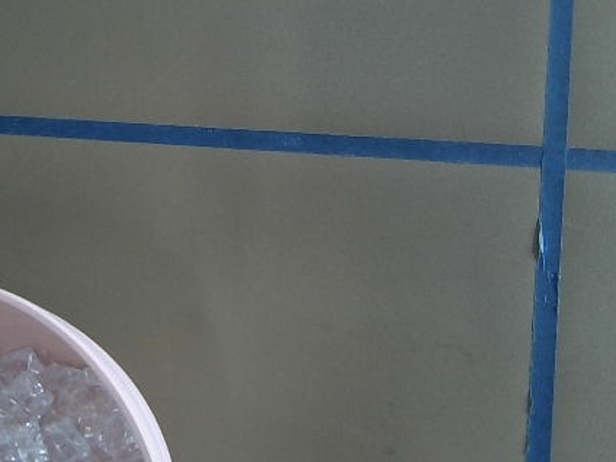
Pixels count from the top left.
viewer distance to the spot at pixel 102,243: 0.33 m.
the spot at pixel 313,111 depth from viewpoint: 0.33 m.
the spot at pixel 196,349 depth value: 0.32 m.
the spot at pixel 291,257 camera range: 0.32 m.
distance camera to the spot at pixel 323,111: 0.33 m.
depth reading for the spot at pixel 613,317: 0.31 m.
distance camera to the spot at pixel 429,340: 0.31 m.
line length the spot at pixel 429,340 to the spot at pixel 102,243: 0.17 m.
